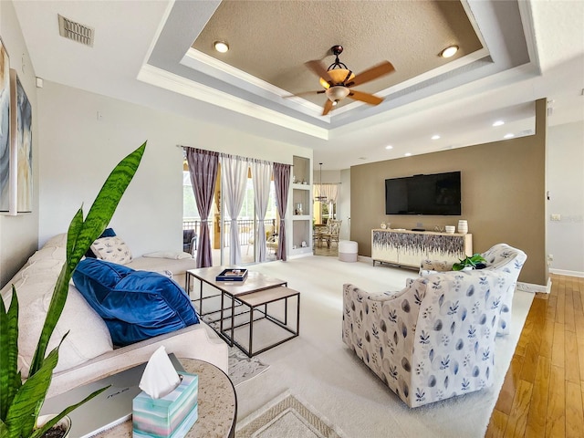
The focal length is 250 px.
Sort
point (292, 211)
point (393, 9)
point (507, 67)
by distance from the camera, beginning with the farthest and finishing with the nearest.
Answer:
point (292, 211), point (507, 67), point (393, 9)

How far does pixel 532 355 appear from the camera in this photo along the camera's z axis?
2.15 meters

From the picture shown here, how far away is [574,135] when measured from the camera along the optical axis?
447 cm

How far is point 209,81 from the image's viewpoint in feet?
11.1

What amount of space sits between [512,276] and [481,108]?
115 inches

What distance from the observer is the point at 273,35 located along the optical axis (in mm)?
2641

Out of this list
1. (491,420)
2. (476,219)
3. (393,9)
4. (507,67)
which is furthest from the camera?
(476,219)

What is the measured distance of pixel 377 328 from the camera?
1.75m

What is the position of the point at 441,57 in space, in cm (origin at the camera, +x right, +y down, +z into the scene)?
(180, -194, 304)

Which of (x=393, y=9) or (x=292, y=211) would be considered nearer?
(x=393, y=9)

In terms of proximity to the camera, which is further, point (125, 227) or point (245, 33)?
point (125, 227)

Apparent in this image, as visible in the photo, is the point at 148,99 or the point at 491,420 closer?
the point at 491,420

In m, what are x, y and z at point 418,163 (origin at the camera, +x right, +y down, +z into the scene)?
(2.70, -1.18, 5.39)

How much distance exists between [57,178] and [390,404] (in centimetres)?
431

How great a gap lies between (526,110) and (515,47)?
1.79 m

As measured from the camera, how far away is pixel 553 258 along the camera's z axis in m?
4.71

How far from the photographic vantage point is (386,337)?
167 cm

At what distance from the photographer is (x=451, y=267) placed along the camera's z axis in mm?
3031

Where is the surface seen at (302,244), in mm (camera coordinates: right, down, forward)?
(272, 651, 6547)

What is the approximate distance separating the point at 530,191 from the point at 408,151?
297 centimetres

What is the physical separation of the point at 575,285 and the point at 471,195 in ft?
6.65

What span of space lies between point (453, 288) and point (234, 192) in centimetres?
420

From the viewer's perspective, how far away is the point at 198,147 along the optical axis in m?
4.45
